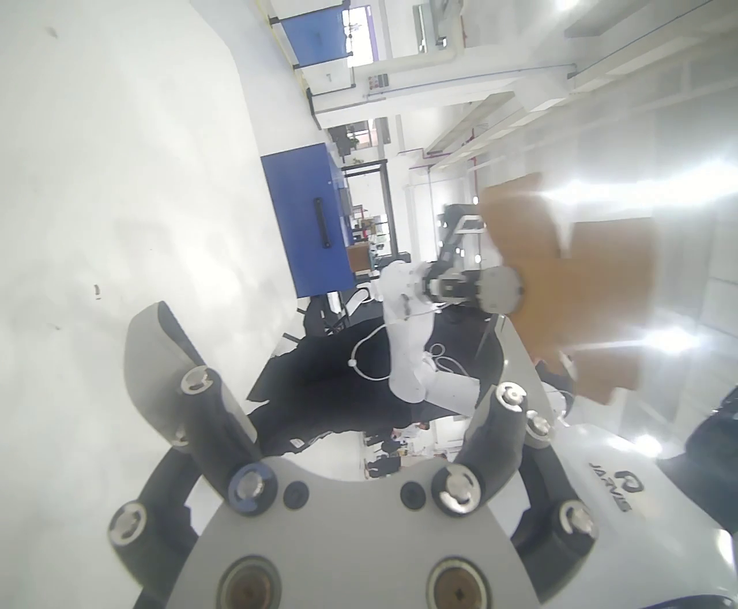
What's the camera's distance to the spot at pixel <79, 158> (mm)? Approx. 205 mm
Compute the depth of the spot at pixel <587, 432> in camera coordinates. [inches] Approx. 17.1 in
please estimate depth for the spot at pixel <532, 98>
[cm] Approx. 478.2 cm
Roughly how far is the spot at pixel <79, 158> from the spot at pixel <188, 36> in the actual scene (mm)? Approx. 344 mm
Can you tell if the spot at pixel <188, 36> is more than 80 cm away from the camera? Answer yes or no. No
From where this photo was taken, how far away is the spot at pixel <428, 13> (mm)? Approx. 4901 mm
